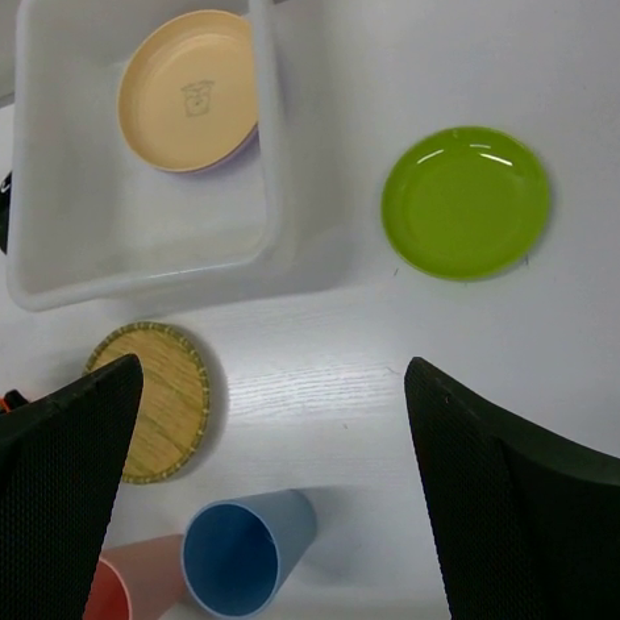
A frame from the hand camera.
TCP to the pink cup along tool axis - 1.8 centimeters
lateral gap to the pink cup - 12.7 centimeters left
